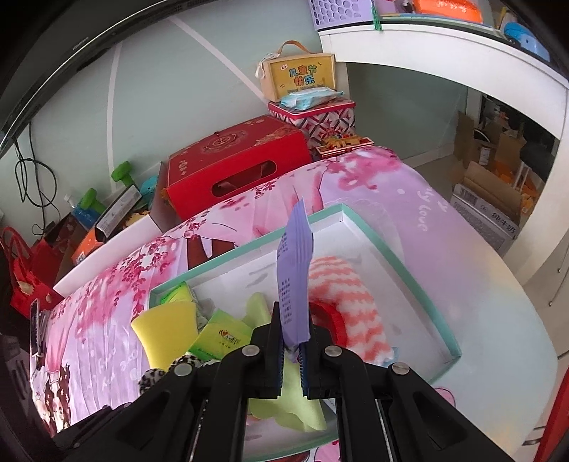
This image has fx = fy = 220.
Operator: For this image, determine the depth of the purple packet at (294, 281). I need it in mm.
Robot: approximately 85 mm
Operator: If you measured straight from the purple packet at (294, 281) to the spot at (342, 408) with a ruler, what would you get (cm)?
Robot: approximately 5.0 cm
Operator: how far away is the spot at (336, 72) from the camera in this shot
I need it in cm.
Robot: approximately 48.6 cm
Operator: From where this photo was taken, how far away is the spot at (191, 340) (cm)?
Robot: approximately 18.3 cm
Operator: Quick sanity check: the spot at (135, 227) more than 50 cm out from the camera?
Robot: no
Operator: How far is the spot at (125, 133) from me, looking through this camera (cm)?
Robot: approximately 45.2 cm
